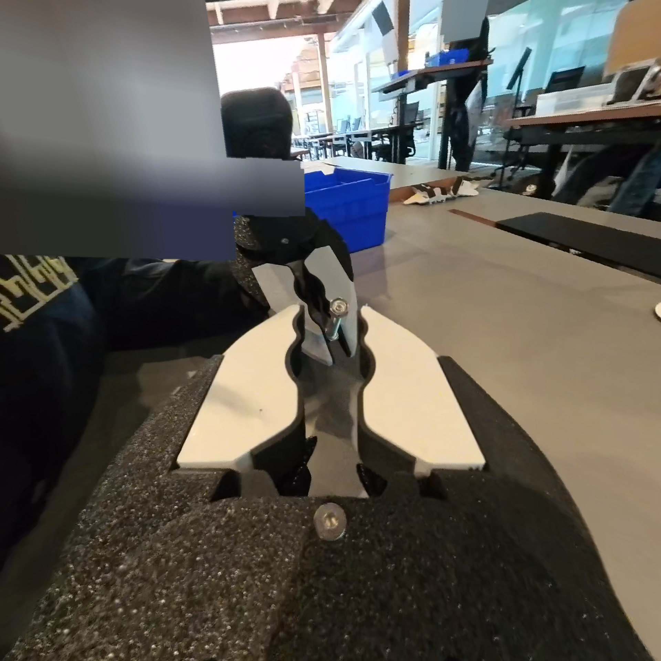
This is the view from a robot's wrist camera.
Say the depth of pixel (402, 511). Reply in plain English. -> About 5.0 cm.
Identify whichever of pixel (463, 231) and pixel (585, 66) lies farther from the camera. Reply in plain English. -> Probably pixel (585, 66).
So how far away from us is pixel (611, 87) in this picture? Reply in plain English. -> That's 139.0 cm.
Tell me how far into the scene pixel (10, 618) sits, measured from the camera. Reply in plain English. -> Roughly 13.2 cm from the viewpoint.
Distance from camera to pixel (459, 272): does it exceed 50 cm? Yes or no? -> no
